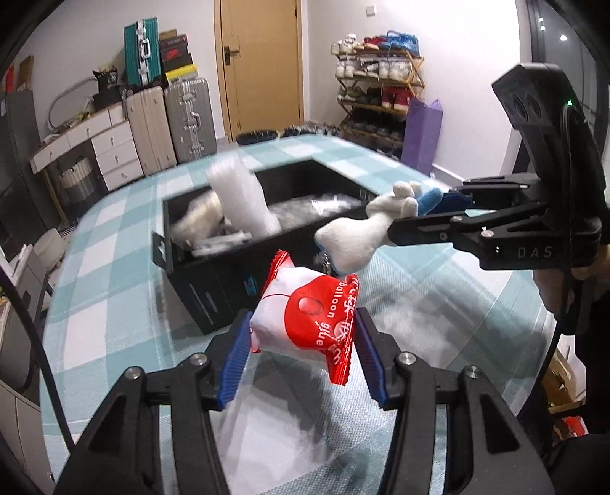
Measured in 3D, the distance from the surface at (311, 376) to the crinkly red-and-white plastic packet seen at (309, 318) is 2.8 in.
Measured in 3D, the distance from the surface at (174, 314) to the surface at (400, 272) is 8.9 in.
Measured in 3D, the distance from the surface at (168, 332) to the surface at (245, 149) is 19.5 in.
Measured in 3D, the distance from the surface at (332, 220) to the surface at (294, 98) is 105.7 in.
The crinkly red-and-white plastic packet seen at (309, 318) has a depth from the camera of 4.3 in.
